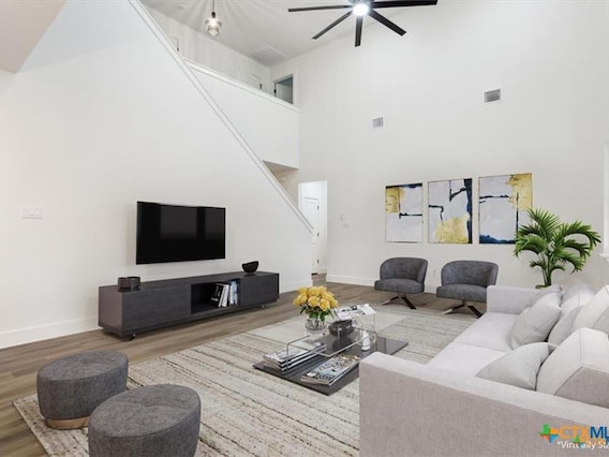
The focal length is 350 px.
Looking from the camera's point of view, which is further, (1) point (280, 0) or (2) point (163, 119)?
(1) point (280, 0)

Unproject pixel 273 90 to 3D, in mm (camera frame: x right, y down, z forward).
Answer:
(-821, -3660, 9188)

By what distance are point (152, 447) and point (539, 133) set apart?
6.31 m

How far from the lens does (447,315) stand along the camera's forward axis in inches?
186

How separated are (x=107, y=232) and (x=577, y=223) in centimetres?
593

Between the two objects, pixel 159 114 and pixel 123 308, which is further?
pixel 159 114

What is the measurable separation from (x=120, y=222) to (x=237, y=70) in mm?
5611

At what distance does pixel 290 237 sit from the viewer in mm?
6619

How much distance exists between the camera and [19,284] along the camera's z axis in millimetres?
3470

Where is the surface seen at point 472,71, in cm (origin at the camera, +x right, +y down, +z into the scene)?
(287, -270, 606)

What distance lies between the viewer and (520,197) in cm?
558

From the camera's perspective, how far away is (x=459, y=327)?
163 inches

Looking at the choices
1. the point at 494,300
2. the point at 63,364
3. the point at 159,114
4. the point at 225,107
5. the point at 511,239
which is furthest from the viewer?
the point at 225,107

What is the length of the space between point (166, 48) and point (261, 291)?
367cm

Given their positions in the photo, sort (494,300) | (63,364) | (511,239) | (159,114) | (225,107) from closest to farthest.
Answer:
1. (63,364)
2. (494,300)
3. (159,114)
4. (511,239)
5. (225,107)

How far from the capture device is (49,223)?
12.0ft

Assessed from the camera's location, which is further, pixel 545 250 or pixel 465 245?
pixel 465 245

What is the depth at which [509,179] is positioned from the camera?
18.6ft

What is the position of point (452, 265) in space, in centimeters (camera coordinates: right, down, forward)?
(222, 55, 528)

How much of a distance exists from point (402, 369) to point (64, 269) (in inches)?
152

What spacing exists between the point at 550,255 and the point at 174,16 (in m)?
7.89

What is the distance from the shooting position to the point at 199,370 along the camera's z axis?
9.26 ft

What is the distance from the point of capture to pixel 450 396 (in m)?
1.27
